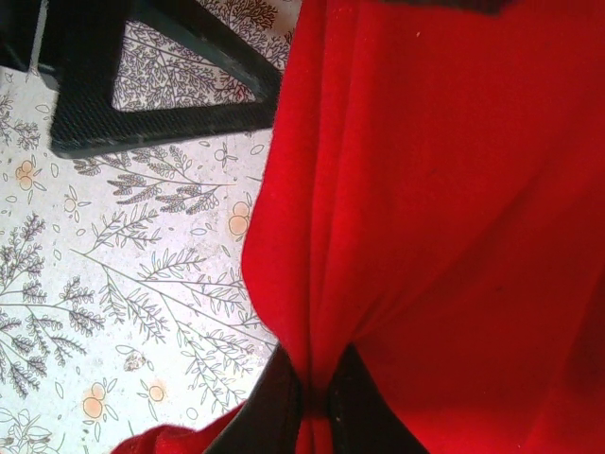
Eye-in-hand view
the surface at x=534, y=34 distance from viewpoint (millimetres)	136
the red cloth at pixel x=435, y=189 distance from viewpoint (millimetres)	132
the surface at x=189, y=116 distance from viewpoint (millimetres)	118
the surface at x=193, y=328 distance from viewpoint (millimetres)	184
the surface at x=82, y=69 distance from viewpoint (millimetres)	107
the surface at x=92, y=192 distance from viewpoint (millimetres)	204
